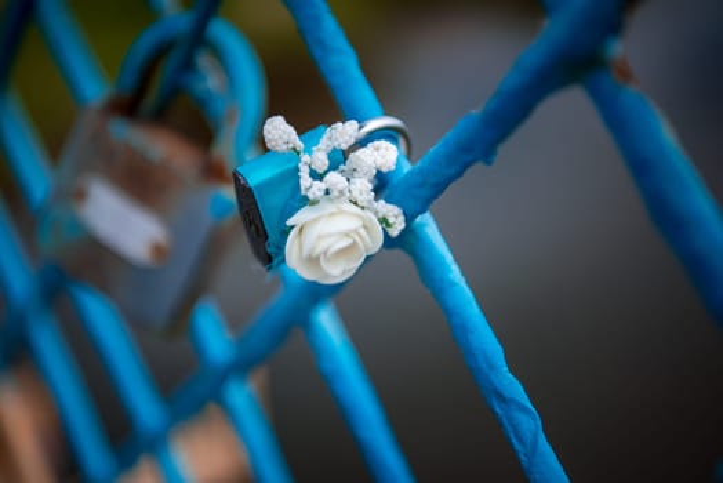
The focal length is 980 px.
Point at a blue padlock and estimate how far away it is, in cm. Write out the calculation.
Location: (151, 188)
Endpoints: (112, 298), (214, 22)
Apparent size = sqrt((214 - 112)^2 + (298 - 22)^2) = 294 px
Physical size ≈ 9.0 cm
Distance = focal length * physical size / apparent size = 980 * 9.0 / 294 = 30.0 cm
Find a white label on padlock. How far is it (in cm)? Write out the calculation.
Location: (120, 222)
Endpoints: (76, 184), (164, 258)
Apparent size = sqrt((164 - 76)^2 + (258 - 184)^2) = 115 px
Physical size ≈ 3.5 cm
Distance = focal length * physical size / apparent size = 980 * 3.5 / 115 = 29.8 cm
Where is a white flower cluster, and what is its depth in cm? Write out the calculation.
Location: (345, 174)
Endpoints: (266, 122), (403, 214)
Apparent size = sqrt((403 - 266)^2 + (214 - 122)^2) = 165 px
Physical size ≈ 3.4 cm
Distance = focal length * physical size / apparent size = 980 * 3.4 / 165 = 20.2 cm
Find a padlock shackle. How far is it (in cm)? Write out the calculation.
Location: (206, 93)
Endpoints: (138, 36), (264, 115)
Apparent size = sqrt((264 - 138)^2 + (115 - 36)^2) = 149 px
Physical size ≈ 4.3 cm
Distance = focal length * physical size / apparent size = 980 * 4.3 / 149 = 28.3 cm
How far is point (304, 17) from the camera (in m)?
0.221
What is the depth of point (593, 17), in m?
0.182
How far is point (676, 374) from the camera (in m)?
0.231
